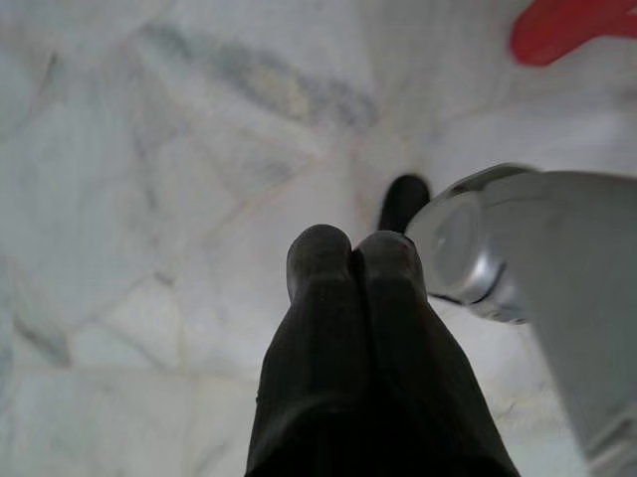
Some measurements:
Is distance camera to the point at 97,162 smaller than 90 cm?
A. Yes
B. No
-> A
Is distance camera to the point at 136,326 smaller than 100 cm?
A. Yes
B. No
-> A
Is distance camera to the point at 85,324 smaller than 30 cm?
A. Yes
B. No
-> B
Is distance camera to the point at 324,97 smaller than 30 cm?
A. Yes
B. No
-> B
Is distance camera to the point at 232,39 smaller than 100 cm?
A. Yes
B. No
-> A
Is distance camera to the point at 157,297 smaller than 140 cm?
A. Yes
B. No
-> A
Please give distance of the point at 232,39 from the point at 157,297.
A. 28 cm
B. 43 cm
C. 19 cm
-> B
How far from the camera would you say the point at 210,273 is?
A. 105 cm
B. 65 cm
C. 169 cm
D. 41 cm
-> B
